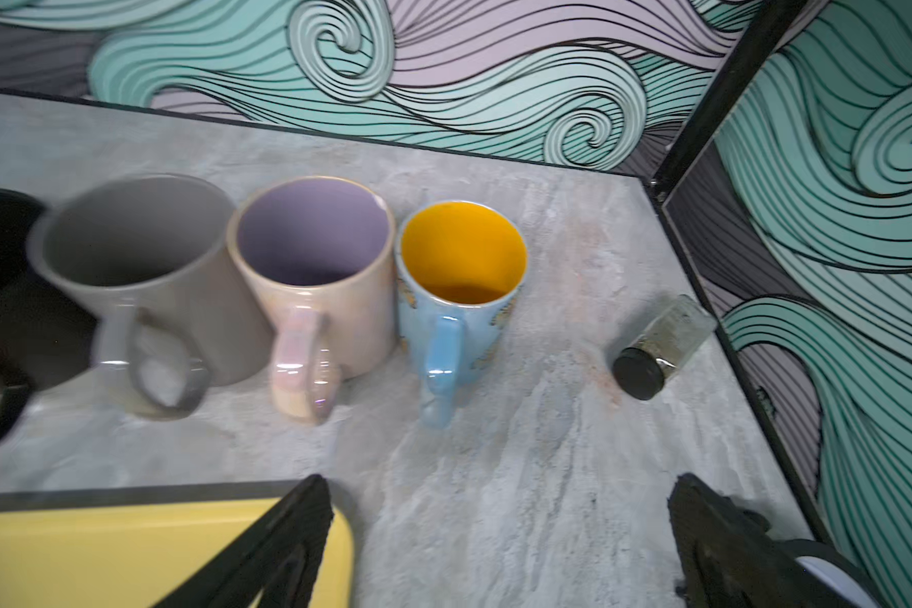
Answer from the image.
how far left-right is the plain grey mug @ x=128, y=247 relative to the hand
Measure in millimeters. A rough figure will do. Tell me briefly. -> About 214 mm to the left.
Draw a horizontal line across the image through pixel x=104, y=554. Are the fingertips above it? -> Yes.
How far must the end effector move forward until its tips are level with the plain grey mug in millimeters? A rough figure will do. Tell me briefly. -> About 133 mm, forward only.
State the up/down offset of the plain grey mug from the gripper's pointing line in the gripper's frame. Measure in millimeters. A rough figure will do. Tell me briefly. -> 21 mm up.
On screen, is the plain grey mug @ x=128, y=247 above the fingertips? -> Yes.
